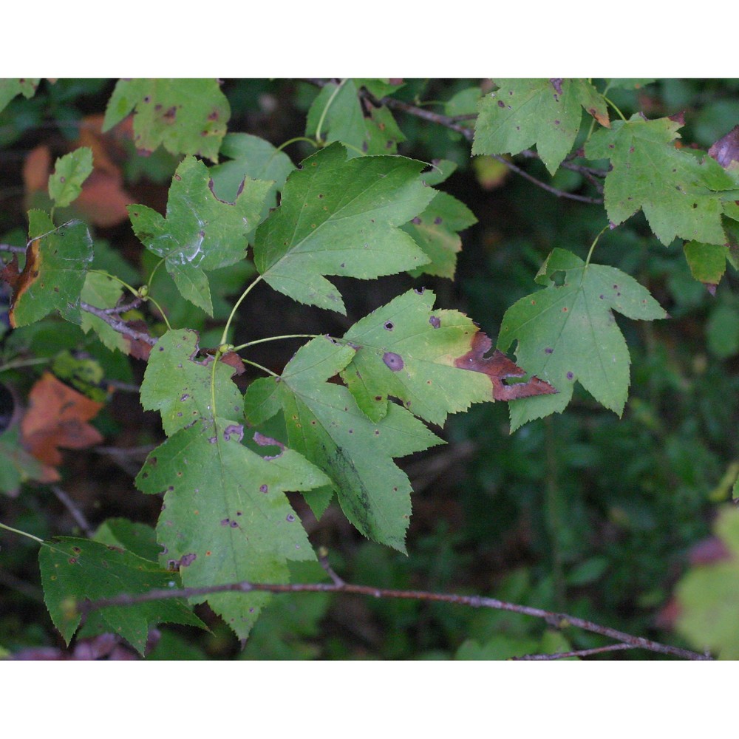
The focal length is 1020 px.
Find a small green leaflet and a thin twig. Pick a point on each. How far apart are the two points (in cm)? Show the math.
Small green leaflet: at (227, 513), depth ≈ 35.8 cm
Thin twig: at (403, 596), depth ≈ 36.2 cm
Gap across the image ≈ 6.8 cm
Depth gap = 36.2 - 35.8 = 0.4 cm
Straight-line distance = √(gap across the image² + depth gap²) = √(6.8² + 0.4²) = 6.8 cm
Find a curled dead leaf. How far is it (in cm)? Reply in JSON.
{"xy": [58, 420], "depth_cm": 50.9}
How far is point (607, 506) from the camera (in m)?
0.671
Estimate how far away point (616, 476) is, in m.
0.645
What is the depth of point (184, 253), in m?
0.373
